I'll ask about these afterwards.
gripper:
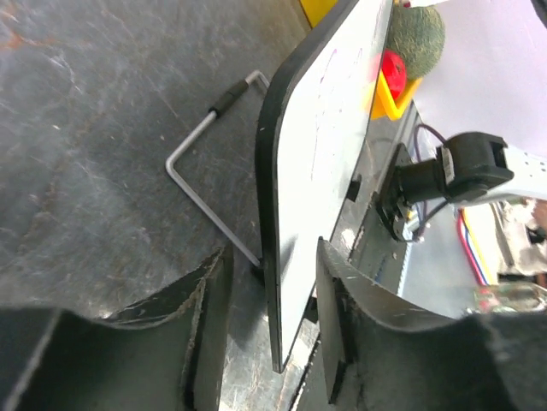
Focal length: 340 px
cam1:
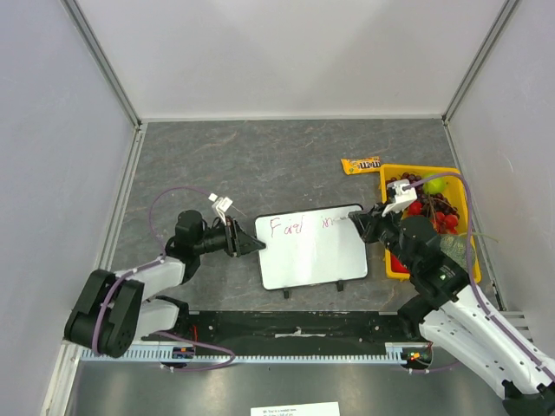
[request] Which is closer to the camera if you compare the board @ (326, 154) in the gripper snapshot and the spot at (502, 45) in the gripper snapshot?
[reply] the board @ (326, 154) in the gripper snapshot
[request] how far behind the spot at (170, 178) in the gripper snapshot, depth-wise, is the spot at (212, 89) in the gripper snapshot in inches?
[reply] 1.9 inches
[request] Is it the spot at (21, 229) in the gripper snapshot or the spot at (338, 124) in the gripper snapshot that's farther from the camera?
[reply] the spot at (338, 124) in the gripper snapshot
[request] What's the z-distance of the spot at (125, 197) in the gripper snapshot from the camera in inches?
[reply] 7.7 inches
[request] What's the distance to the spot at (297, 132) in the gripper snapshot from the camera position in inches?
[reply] 5.3 inches
